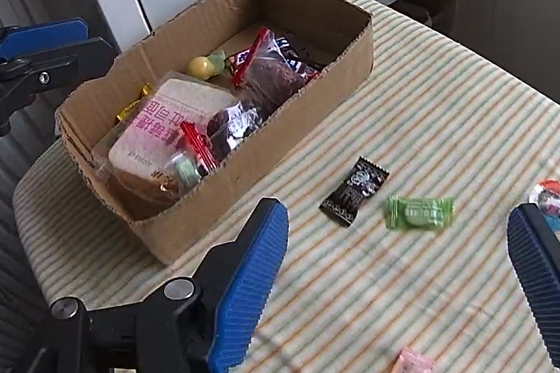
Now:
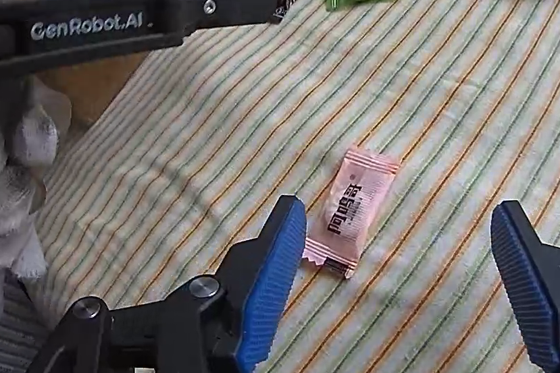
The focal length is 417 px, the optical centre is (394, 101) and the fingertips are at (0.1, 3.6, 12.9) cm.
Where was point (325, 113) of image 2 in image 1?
[385, 319]
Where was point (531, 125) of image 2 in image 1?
[516, 346]
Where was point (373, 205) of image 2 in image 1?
out of view
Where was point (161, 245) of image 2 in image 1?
out of view
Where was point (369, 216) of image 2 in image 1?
out of view
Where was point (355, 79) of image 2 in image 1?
[407, 294]
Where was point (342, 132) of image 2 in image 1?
[397, 335]
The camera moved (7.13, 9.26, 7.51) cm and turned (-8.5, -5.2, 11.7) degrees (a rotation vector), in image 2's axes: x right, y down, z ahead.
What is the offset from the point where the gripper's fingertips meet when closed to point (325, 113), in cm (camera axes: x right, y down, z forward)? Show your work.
Same point in image 1: (385, 319)
Lens distortion: large, but it mostly cancels out here
With the camera's turn undone = (385, 319) rotated by (8.5, 5.2, -11.7) degrees = (458, 241)
Parallax in x = 458 - 325 = 133 px
Pixels from centre = 458 - 394 = 64 px
Depth = (focal length · move right - pixels from centre · move ahead) / parallax = (417 · 7.13 - 64 · 7.51) / 133 = (2973.21 - 480.64) / 133 = 2492.57 / 133 = 18.7 cm
Right of the camera = (x - centre x) · depth / focal length = (325 - 394) · 18.7 / 417 = -3.1 cm
Down from the camera = (y - centre y) · depth / focal length = (113 - 101) · 18.7 / 417 = 0.5 cm
From the fingertips = (right, down, depth) - fingertips = (-3.1, 0.5, 18.7) - (0.1, 3.6, 12.9) = (-3.2, -3.1, 5.8) cm
Is that point where the fingertips would close? no
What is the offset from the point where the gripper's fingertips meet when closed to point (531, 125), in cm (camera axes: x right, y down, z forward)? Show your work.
Same point in image 1: (516, 346)
Lens distortion: too large to triangulate
Depth by eye ≈ 16.0 cm
Right of the camera ≈ 5.5 cm
Down from the camera ≈ 1.0 cm
From the fingertips = (right, down, depth) - fingertips = (5.5, 1.0, 16.0) - (0.1, 3.6, 12.9) = (5.4, -2.6, 3.1) cm
Is that point where the fingertips would close? no
